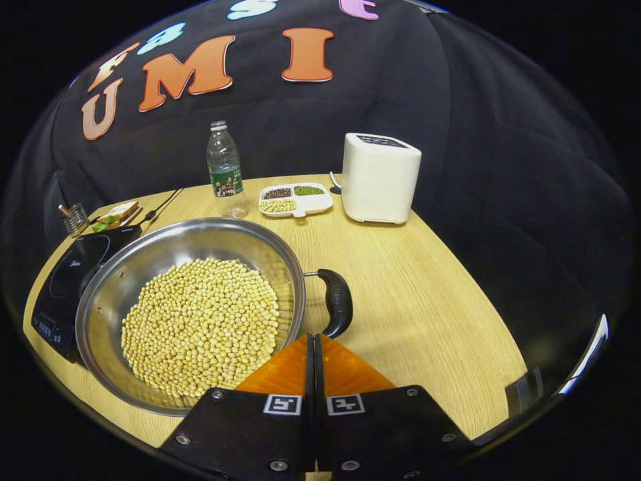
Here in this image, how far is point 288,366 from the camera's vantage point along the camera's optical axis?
9.3 centimetres

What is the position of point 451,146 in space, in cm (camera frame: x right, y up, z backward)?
(49.3, 39.9, -61.5)

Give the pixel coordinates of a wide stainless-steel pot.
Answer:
(110, 294)

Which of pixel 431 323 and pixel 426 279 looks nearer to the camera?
pixel 431 323

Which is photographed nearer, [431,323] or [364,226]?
[431,323]

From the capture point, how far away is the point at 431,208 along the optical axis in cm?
80.4

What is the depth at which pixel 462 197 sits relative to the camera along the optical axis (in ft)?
2.157

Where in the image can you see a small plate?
[117, 214]

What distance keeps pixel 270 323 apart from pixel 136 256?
218mm

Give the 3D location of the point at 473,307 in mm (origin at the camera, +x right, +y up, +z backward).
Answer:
(217, -104, -230)

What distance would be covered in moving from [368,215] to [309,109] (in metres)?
0.468

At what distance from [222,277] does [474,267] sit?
84.1 centimetres

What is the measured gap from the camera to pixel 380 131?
621 millimetres

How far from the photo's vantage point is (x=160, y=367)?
0.133 meters

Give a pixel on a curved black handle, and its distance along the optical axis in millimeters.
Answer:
(338, 300), 163 millimeters

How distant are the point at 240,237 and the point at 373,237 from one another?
0.218 m

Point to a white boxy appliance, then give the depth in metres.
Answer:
(380, 177), 0.327 metres

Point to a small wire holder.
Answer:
(75, 218)

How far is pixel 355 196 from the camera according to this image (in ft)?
1.183

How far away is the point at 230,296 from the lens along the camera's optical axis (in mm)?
229

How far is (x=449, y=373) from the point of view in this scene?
0.155m

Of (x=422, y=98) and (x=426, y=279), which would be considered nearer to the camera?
(x=426, y=279)

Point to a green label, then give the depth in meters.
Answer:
[224,170], 0.335 meters
